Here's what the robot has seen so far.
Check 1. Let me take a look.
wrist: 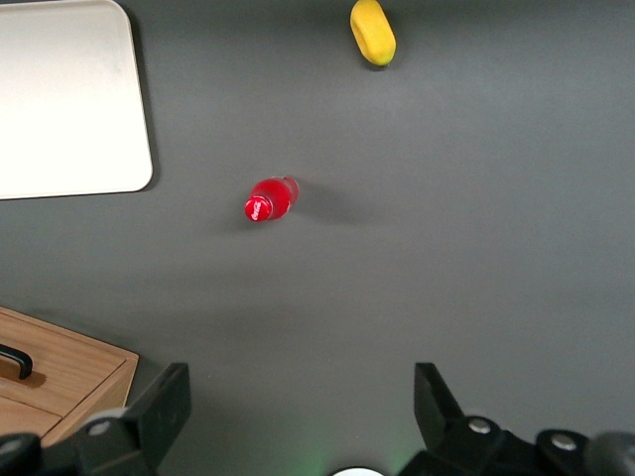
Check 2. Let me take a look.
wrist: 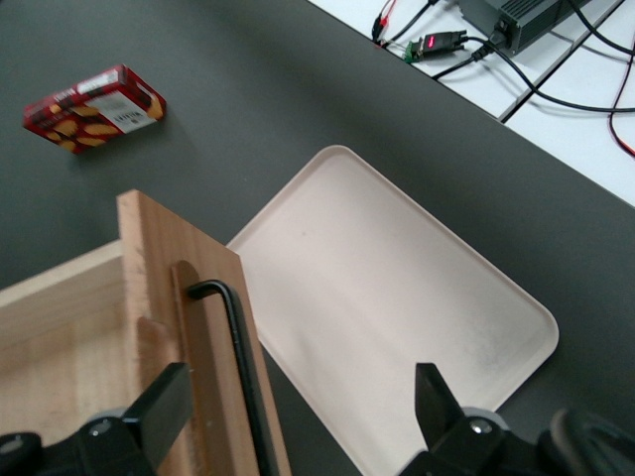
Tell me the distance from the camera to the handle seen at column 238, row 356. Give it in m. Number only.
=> 0.210
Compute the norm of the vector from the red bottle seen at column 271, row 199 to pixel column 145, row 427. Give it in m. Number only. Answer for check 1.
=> 0.369
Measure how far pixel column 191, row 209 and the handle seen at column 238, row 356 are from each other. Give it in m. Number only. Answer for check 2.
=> 0.446
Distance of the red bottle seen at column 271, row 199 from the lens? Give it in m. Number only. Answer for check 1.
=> 0.463
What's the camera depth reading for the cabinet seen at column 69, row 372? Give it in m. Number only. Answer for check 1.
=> 0.571
